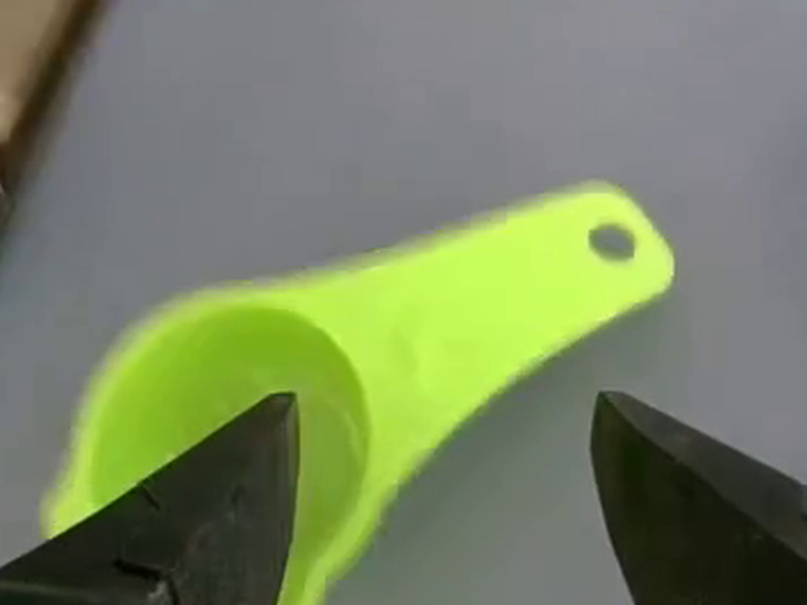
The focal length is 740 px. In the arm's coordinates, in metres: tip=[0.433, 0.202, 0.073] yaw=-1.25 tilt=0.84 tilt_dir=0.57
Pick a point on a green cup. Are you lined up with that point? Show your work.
Green cup: pixel (401, 333)
Going straight down, the gripper lands at: (513, 516)
Error right in the image ~ -0.016 m
Error up in the image ~ 0.029 m
Image right, in the arm's axes = (cos(yaw), sin(yaw)) = (cos(-1.25), sin(-1.25)) = (0.315, -0.949)
Image up, in the arm's axes = (-sin(yaw), cos(yaw)) = (0.949, 0.315)
Move = error right * image right + error up * image up = -0.016 * (0.315, -0.949) + 0.029 * (0.949, 0.315) = (0.022, 0.024) m
Target = tip + move = (0.433, 0.202) + (0.022, 0.024) = (0.455, 0.226) m
Length of the move = sqrt(0.022**2 + 0.024**2) = 0.033 m
Lined up (within 0.02 m)? 0.033 >= 0.02, so no
